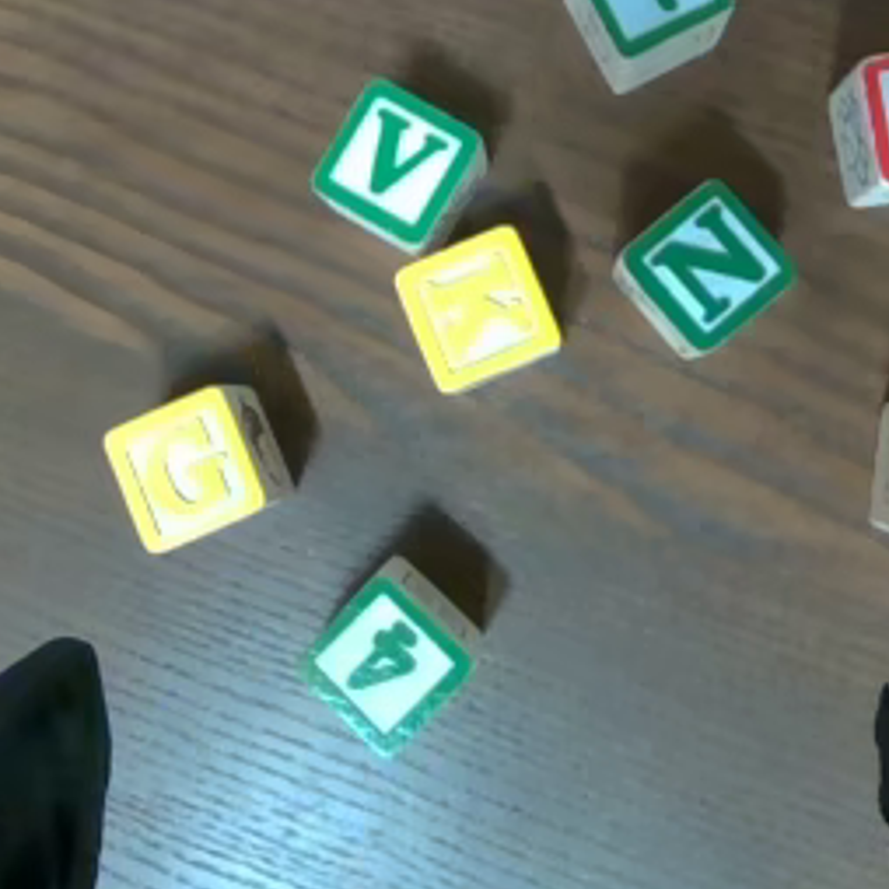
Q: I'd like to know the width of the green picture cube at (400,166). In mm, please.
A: roughly 32 millimeters
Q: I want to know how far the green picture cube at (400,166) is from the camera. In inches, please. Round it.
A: roughly 10 inches
